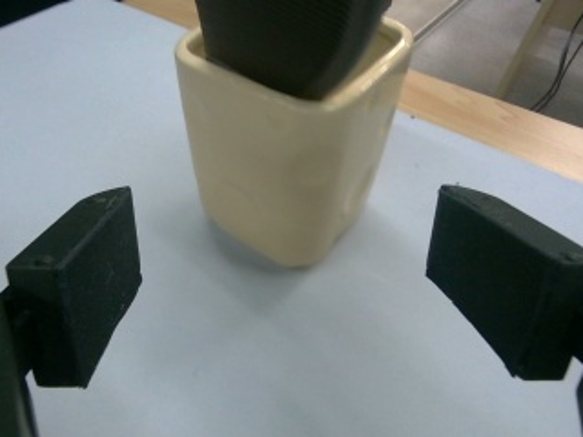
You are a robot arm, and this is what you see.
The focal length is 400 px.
Input: Which of these is closer to the viewer: the surface at (379, 228) or the surface at (303, 192)?
Output: The surface at (303, 192).
Input: Check the photo: how much farther is the surface at (150, 133) than the surface at (317, 157)?
Output: 137 mm.
Input: Is the surface at (246, 306) nearer the camera than the surface at (126, 294) is? (Y/N)
Output: N.
Input: What's the depth of the surface at (296, 181) in this frame?
Output: 163 mm.
Input: What is the Euclidean distance between the surface at (303, 192) and the surface at (246, 306)?
Output: 76 mm.
Input: Q: distance between the surface at (150, 133) and the surface at (296, 181)?
Output: 176 mm.
